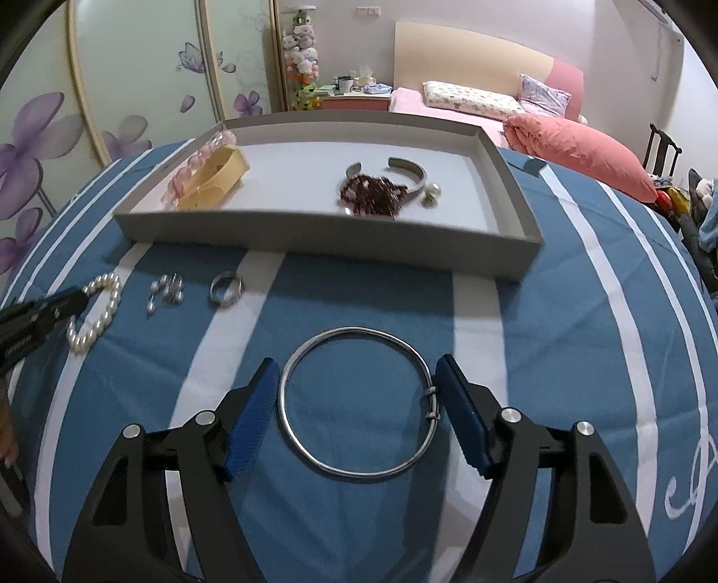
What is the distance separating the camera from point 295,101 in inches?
66.84

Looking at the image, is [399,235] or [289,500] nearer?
[289,500]

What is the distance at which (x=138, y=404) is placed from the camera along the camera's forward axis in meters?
0.106

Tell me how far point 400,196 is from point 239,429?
0.580 ft

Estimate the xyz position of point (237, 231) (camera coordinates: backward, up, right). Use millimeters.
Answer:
(-159, 37, -76)

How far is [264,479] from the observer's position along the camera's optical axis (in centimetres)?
9.1

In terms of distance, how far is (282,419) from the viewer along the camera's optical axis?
0.351 feet

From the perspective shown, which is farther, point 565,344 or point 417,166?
point 417,166

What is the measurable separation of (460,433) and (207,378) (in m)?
0.117

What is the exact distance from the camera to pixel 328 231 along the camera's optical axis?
0.484 ft

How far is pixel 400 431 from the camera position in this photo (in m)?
0.105

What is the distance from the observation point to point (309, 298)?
149mm

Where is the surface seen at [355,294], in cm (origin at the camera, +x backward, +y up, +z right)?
(-15.0, -0.2, -0.2)

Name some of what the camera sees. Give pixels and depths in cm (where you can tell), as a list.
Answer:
- plain silver band ring [226, 290]
- thin smooth silver wire bangle [359, 403]
- shallow grey cardboard tray [313, 242]: 15.7 cm

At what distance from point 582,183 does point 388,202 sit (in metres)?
0.301

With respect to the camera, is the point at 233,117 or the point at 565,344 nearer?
the point at 565,344

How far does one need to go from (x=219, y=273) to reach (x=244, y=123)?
0.246m

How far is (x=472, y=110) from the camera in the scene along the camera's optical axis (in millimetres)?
1279
